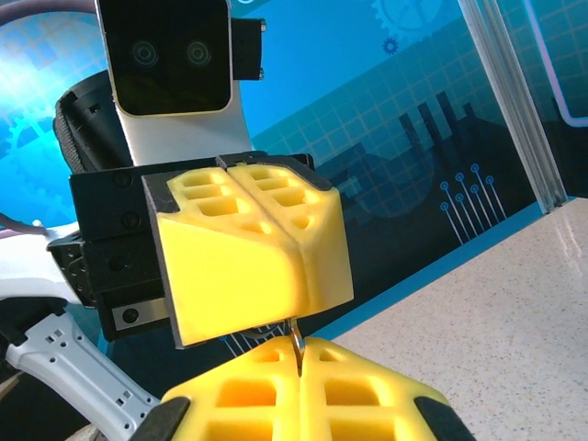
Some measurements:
Q1. What depth would a depth sensor at the camera report for the spot at pixel (325, 83)?
A1. 681mm

Q2. What depth would a depth sensor at the camera report for the silver screw located at (297, 338)?
A2. 87mm

Q3. What depth would a depth sensor at the camera report for the spot at pixel (312, 24)?
A3. 654mm

Q4. What depth would a depth sensor at the camera report for the spot at pixel (557, 139)?
A4. 695mm

Q5. What depth would a depth sensor at the camera report for the spot at pixel (491, 329)?
A5. 513mm

